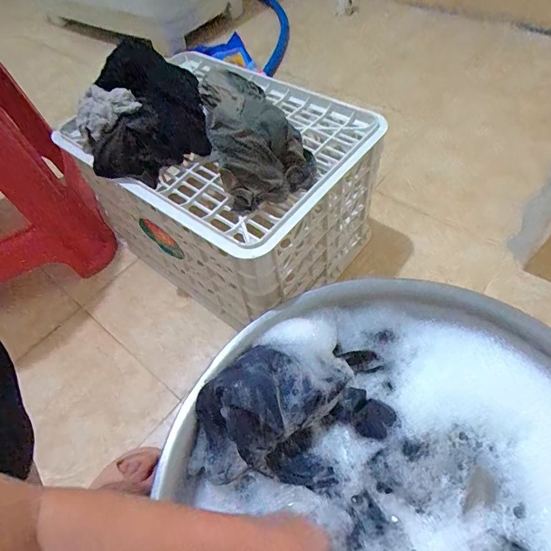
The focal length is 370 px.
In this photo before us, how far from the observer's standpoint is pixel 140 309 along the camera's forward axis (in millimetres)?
733

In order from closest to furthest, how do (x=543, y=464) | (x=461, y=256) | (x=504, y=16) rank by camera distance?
(x=543, y=464), (x=461, y=256), (x=504, y=16)

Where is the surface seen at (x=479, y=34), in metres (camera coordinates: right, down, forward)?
(0.616, -0.728, 1.113)

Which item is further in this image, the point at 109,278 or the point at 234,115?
the point at 109,278

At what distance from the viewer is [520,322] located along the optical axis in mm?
480

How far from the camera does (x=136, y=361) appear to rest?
66.9 centimetres

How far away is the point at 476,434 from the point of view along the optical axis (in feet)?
1.462

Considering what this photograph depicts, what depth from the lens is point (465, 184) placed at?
2.702 feet

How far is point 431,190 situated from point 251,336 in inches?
22.27

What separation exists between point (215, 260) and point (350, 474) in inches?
13.07

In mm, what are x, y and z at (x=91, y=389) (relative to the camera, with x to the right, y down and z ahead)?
(-323, 200, 649)

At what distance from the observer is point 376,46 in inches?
44.08

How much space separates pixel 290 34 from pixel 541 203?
0.876m

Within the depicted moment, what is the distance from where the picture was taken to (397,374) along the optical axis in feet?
1.623

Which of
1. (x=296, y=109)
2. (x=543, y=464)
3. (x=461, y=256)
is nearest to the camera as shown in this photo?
(x=543, y=464)

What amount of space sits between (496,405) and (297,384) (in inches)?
9.86

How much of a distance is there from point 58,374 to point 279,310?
45.6 centimetres

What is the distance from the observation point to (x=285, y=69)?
1.129 meters

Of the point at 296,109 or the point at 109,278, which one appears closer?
the point at 296,109

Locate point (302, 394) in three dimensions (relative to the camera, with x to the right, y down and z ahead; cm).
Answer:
(3.1, 13.5, 41.9)

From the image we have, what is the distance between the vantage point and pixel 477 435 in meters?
0.445

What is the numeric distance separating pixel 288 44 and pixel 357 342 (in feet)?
3.395

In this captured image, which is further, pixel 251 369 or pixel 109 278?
pixel 109 278
